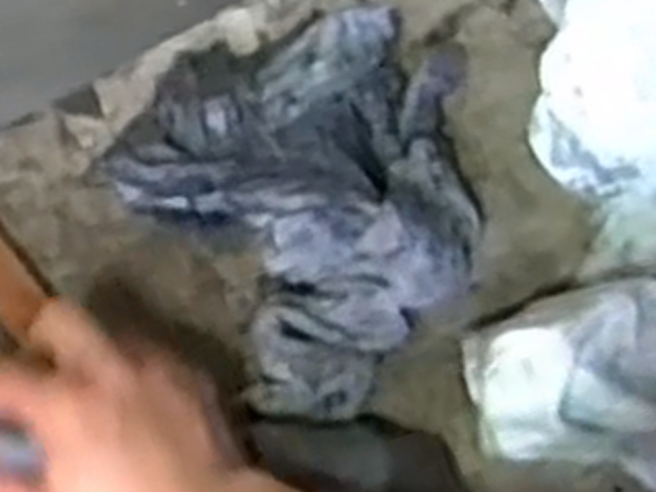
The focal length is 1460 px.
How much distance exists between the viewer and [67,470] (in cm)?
56.8

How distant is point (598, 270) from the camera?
696mm

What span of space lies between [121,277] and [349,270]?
114 millimetres

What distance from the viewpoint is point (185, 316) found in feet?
2.258

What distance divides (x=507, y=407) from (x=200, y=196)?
18.9 centimetres

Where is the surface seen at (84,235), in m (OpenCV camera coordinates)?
(-0.117, -0.005, 0.715)

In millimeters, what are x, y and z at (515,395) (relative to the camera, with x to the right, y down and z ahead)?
(78, 62, 600)

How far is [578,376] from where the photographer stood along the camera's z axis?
1.987 ft

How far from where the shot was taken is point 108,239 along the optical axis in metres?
0.712

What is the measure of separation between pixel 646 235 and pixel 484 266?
0.082m

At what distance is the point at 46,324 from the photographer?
606mm

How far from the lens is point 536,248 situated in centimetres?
70.3

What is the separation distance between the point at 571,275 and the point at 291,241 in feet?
0.442

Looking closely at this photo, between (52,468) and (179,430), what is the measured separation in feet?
0.165

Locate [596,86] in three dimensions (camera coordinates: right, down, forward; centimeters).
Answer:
(13.4, -8.0, 71.7)

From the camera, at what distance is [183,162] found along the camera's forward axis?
696 mm

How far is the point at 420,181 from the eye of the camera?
2.139 feet

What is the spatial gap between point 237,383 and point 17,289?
4.34 inches
